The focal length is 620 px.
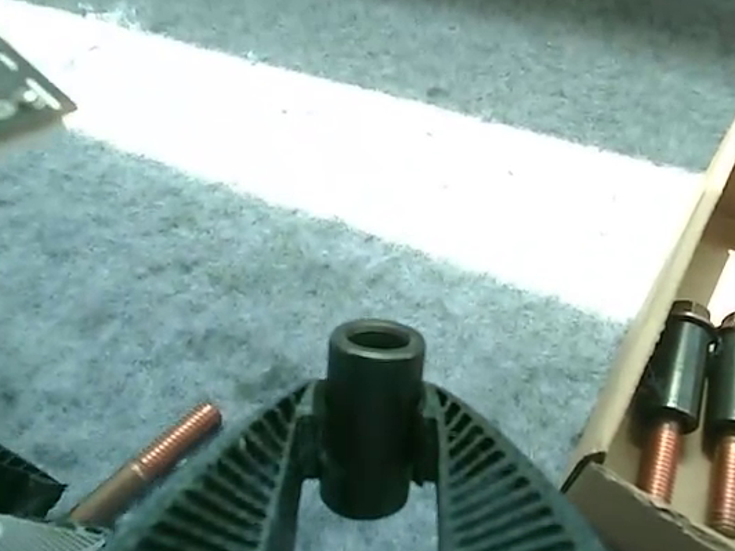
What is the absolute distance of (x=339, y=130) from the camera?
11.57 inches

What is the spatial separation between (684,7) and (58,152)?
0.338 m

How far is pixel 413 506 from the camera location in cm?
19.0

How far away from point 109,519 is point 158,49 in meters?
0.244

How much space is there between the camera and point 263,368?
8.68 inches

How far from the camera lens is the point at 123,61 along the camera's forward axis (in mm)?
330

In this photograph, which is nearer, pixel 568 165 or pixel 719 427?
pixel 719 427

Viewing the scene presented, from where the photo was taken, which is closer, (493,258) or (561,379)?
(561,379)

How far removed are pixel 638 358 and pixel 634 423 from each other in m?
0.051

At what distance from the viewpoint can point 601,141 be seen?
28.4 cm

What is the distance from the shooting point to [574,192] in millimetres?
266

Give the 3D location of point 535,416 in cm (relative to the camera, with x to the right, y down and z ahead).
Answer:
(5.6, 4.7, 20.5)

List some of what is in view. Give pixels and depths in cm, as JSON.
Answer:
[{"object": "black sleeve", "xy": [373, 352], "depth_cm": 12.0}]

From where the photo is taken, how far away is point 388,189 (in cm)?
27.0

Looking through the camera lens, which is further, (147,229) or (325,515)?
(147,229)

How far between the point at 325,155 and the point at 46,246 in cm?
12.1

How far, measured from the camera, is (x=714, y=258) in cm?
24.1

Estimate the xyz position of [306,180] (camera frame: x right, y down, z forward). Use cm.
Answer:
(-2.7, -4.2, 27.5)
